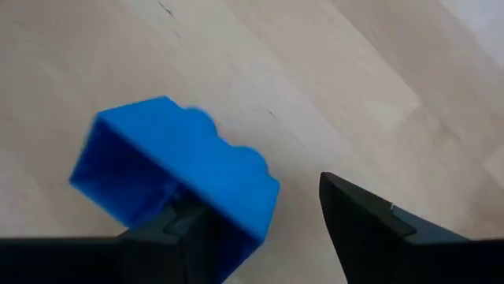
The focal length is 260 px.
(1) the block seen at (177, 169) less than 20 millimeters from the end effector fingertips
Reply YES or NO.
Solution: NO
